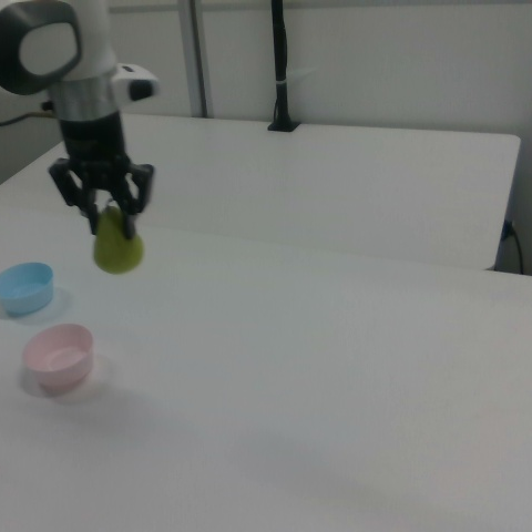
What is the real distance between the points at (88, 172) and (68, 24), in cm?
20.4
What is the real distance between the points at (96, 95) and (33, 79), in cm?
10.0
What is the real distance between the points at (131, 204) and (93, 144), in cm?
10.2
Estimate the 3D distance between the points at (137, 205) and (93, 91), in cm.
16.1
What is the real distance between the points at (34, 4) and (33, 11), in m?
0.009
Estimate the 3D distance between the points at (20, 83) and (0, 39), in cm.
4.6
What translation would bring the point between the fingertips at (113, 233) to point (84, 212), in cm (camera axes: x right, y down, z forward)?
-3.6, -2.7, -2.1
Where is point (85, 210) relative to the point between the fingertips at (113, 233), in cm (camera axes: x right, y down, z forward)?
-3.4, -2.9, -2.5
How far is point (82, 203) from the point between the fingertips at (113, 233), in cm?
6.1
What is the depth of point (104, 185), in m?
0.851
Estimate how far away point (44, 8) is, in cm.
66.4
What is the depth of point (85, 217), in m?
0.898
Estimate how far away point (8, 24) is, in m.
0.639
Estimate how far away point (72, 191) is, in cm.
89.7
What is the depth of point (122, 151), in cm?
82.0
